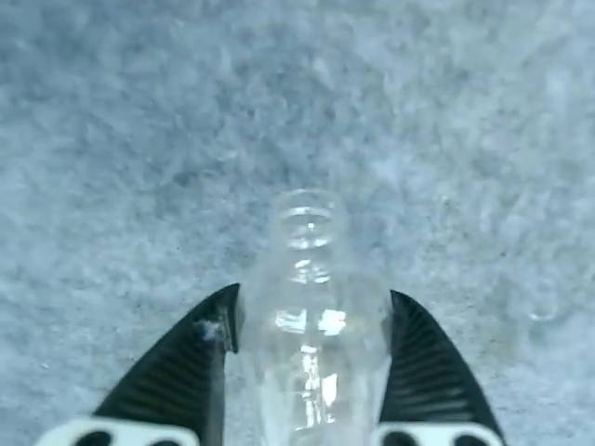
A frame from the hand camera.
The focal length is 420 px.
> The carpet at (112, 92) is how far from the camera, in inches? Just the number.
4.2
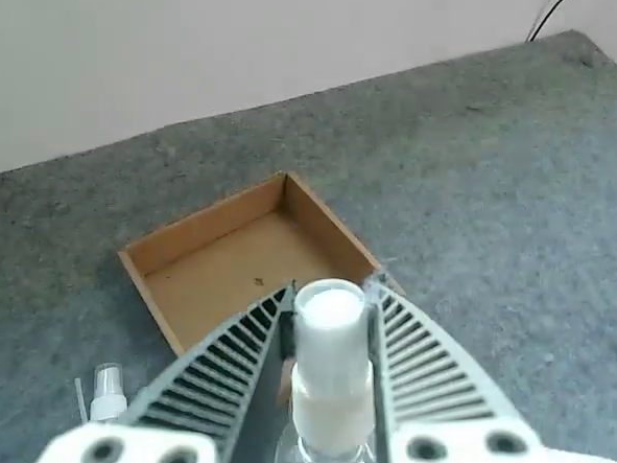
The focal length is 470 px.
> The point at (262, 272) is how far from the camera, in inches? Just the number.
15.2
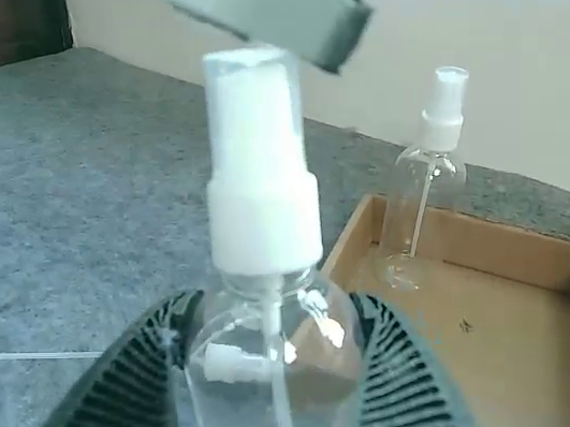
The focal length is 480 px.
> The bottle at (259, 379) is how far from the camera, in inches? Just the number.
3.9
